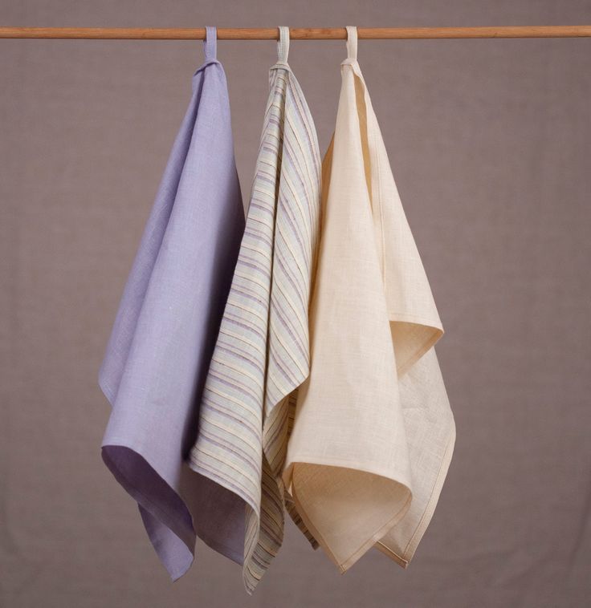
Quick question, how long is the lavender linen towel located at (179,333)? ~0.6 m
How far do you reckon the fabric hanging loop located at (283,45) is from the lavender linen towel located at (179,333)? ~0.4 m
